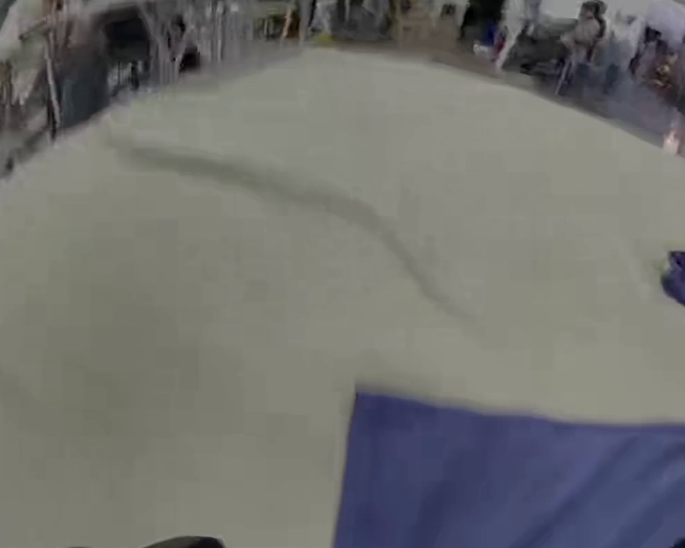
Comparing how far pixel (529, 222) and pixel (420, 65) are from the camera, the nearer is pixel (529, 222).
The distance from the camera to pixel (291, 67) is 984 millimetres.
The estimated distance from pixel (138, 241) to pixel (441, 346) is 323 millimetres.
In this image, the depth of pixel (188, 453) is roughly 224 millimetres.
Pixel (138, 241) sits 388 millimetres from the camera.
Measured from the camera, pixel (287, 212) is 423 millimetres away.
Measured point to point, pixel (287, 212) and pixel (420, 65) are 981 millimetres apart.
